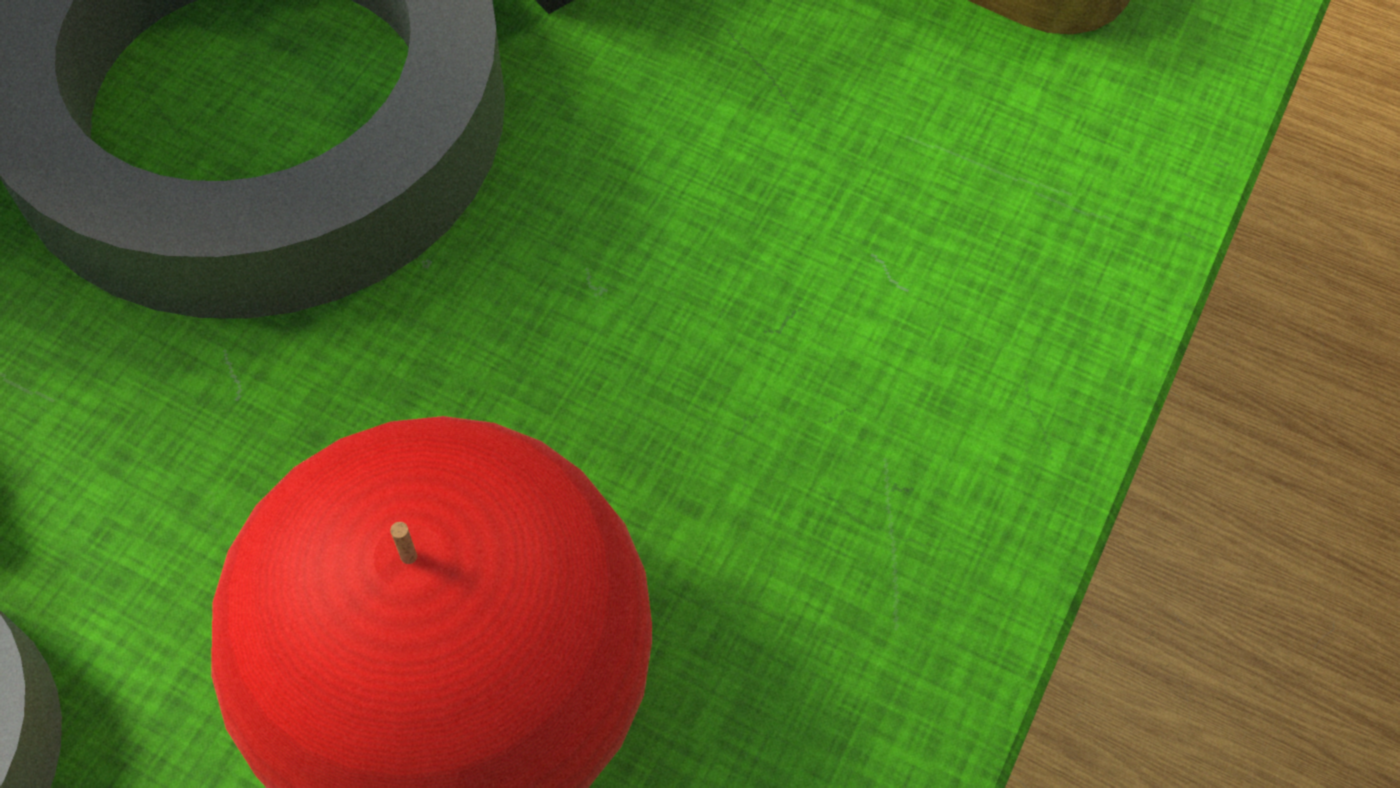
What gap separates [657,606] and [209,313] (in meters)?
0.116

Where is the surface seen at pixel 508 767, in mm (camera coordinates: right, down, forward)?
(-29, 56, 230)

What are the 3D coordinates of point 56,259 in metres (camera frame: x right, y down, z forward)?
(-0.140, -0.029, 0.331)

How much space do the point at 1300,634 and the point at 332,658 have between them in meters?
0.961

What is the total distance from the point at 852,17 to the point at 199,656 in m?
0.210

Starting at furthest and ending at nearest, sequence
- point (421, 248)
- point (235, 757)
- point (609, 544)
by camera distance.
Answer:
point (421, 248)
point (235, 757)
point (609, 544)

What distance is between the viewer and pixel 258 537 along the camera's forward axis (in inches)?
9.42

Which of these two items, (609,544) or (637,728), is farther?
(637,728)

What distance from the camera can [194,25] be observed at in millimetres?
364

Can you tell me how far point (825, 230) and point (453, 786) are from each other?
161mm

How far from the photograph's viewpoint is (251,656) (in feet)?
0.759

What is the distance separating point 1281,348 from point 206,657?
1.028 meters

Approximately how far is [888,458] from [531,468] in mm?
96

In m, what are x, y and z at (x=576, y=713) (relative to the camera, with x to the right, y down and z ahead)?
(-0.019, 0.049, 0.235)

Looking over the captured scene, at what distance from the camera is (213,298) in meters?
0.319

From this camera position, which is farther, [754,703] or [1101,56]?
[1101,56]

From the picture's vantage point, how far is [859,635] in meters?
0.296

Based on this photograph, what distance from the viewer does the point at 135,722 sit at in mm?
284

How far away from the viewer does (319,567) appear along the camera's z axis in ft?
0.754

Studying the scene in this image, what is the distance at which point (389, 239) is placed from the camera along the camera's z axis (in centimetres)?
32.2

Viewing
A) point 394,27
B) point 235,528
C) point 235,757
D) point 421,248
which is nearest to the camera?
point 235,757

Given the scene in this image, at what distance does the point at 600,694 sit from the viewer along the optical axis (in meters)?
0.238

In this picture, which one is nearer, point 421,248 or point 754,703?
point 754,703
